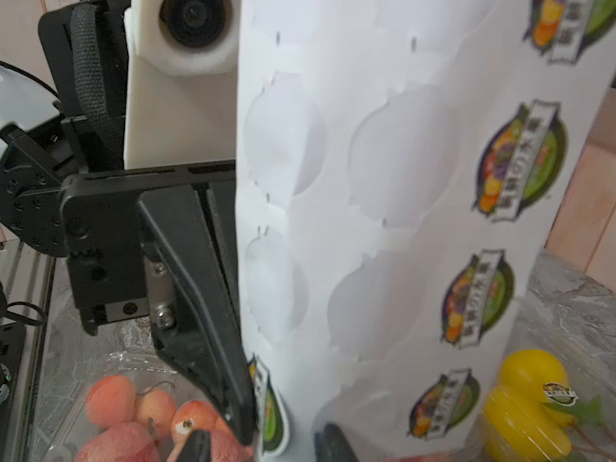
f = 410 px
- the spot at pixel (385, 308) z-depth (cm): 8.6
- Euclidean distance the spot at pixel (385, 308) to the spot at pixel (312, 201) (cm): 2.6
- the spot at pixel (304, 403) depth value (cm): 9.4
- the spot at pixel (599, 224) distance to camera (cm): 61.4
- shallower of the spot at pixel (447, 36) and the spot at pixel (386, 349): spot at pixel (447, 36)
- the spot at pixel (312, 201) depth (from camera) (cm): 7.8
